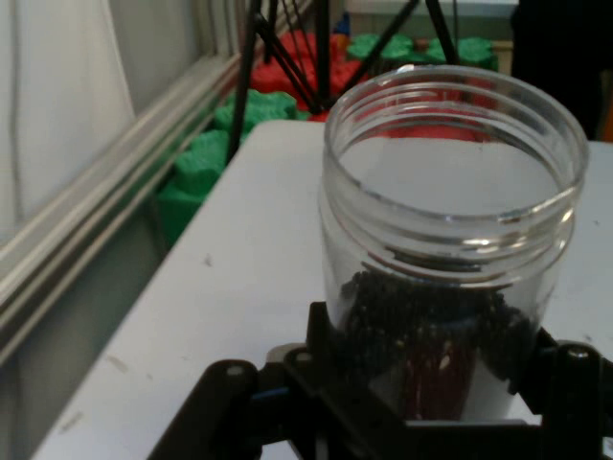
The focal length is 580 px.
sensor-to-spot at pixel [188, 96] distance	900 mm.
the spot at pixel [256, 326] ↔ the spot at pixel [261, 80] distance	653 mm.
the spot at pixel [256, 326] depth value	469 mm.
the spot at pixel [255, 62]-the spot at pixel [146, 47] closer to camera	The spot at pixel [146, 47].
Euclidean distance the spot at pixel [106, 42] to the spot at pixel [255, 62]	340 mm.
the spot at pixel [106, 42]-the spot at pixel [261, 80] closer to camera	The spot at pixel [106, 42].
